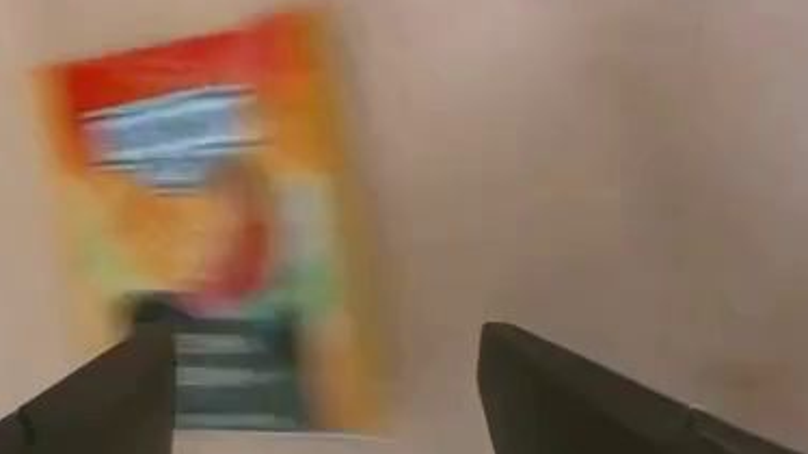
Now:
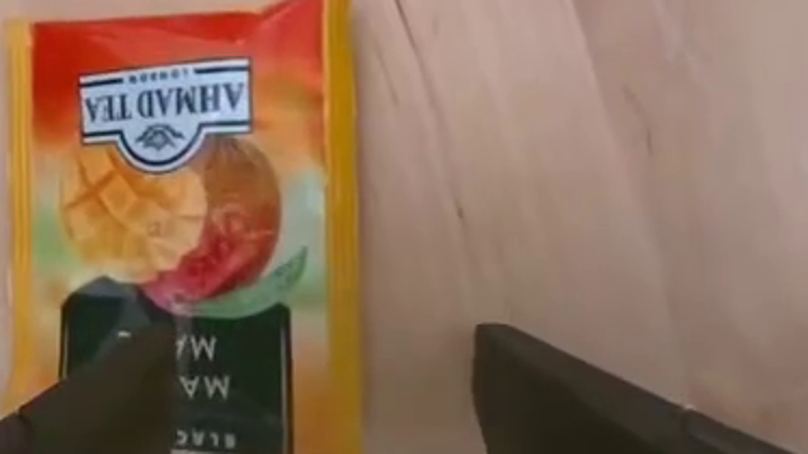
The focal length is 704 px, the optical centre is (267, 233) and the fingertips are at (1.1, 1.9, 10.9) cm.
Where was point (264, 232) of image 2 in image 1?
[273, 241]
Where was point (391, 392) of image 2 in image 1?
[410, 375]
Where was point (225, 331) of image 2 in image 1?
[248, 330]
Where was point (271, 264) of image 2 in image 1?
[280, 269]
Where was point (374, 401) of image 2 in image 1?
[395, 383]
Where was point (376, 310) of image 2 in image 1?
[385, 301]
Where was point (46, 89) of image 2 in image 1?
[61, 127]
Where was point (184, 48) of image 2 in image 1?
[179, 80]
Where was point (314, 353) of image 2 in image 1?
[328, 344]
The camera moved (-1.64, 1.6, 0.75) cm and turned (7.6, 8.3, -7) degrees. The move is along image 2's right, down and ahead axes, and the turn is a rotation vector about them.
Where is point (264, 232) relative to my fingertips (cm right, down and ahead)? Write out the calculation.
Same point in image 1: (273, 241)
Lens distortion: small
With the camera's turn undone = (273, 241) rotated by (-7.6, -8.3, 7) degrees = (163, 330)
Shift in x = 163 − 264 = -101 px
Pixels from centre = 163 − 267 = -104 px
Depth = (focal length × move right − pixels from centre × move ahead) / shift = (704 × (-1.64) − (-104) × 0.75) / (-101) = (-1154.56 − (-78)) / (-101) = -1076.56 / (-101) = 10.7 cm
Right of the camera = (x − centre x) × depth / focal length = (264 − 267) × 10.7 / 704 = 0.0 cm
Down from the camera = (y − centre y) × depth / focal length = (232 − 233) × 10.7 / 704 = 0.0 cm
From the fingertips = (right, down, depth) − fingertips = (0.0, 0.0, 10.7) − (1.1, 1.9, 10.9) = (-1.1, -1.9, -0.2) cm
Is that point where the fingertips would close? no
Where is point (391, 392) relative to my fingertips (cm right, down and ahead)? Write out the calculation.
Same point in image 1: (410, 375)
Lens distortion: small
With the camera's turn undone = (410, 375) rotated by (-7.6, -8.3, 7) degrees = (285, 483)
Shift in x = 285 − 391 = -106 px
Pixels from centre = 285 − 267 = 18 px
Depth = (focal length × move right − pixels from centre × move ahead) / shift = (704 × (-1.64) − 18 × 0.75) / (-106) = (-1154.56 − 13.5) / (-106) = -1168.06 / (-106) = 11.0 cm
Right of the camera = (x − centre x) × depth / focal length = (391 − 267) × 11.0 / 704 = 1.9 cm
Down from the camera = (y − centre y) × depth / focal length = (392 − 233) × 11.0 / 704 = 2.5 cm
From the fingertips = (right, down, depth) − fingertips = (1.9, 2.5, 11.0) − (1.1, 1.9, 10.9) = (0.8, 0.6, 0.1) cm
Is that point where the fingertips would close? yes
